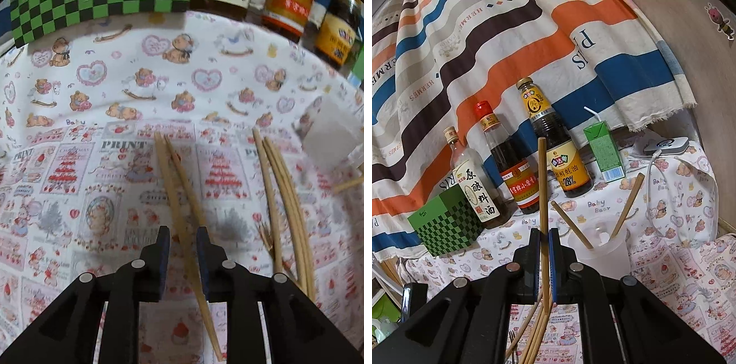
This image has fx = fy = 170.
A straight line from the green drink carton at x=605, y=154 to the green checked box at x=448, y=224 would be 35.0cm long.
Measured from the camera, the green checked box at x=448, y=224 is 31.7cm away.
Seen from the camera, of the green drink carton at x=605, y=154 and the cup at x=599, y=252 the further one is the green drink carton.
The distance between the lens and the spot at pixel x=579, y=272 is 7.3cm.
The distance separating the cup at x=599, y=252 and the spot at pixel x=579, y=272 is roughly 16.5cm.
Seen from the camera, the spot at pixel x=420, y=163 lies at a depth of 36.2cm.
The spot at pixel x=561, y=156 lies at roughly 30.0cm from the camera.
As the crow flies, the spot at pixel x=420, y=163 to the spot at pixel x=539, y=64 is 38.6cm.
